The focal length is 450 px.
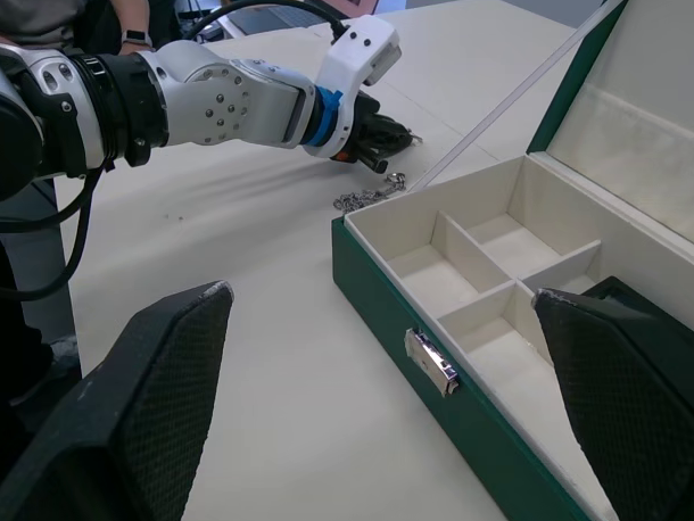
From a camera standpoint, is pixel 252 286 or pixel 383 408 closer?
pixel 383 408

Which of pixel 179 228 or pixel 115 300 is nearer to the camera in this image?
pixel 115 300

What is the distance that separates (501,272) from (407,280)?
6.6cm

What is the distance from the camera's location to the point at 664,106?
0.276 metres

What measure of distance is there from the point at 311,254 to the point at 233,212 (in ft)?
0.285

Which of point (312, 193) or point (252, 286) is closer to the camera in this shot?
point (252, 286)

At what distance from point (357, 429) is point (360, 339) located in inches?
2.40

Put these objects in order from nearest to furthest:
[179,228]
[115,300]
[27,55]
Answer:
[27,55] → [115,300] → [179,228]

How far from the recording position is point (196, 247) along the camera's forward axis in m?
0.352

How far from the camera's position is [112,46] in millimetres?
1089

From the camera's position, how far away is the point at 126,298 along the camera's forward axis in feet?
1.030

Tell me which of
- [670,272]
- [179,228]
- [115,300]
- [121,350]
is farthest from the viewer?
[179,228]

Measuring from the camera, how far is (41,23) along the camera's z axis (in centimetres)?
101.0

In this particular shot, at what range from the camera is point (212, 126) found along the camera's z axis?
304 mm

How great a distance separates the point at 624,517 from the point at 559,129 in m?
0.321

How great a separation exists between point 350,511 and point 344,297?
0.455ft

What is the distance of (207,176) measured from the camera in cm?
42.2

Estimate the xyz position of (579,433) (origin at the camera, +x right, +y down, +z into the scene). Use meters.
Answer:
(0.045, 0.034, 0.085)

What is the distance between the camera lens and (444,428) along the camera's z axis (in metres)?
0.246

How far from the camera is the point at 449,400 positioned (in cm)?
22.8

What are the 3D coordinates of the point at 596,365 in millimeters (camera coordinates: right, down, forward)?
(45, 19, 79)

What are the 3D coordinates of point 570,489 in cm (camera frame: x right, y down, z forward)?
(8.6, 8.9, 17.0)

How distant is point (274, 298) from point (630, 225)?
24.2 centimetres
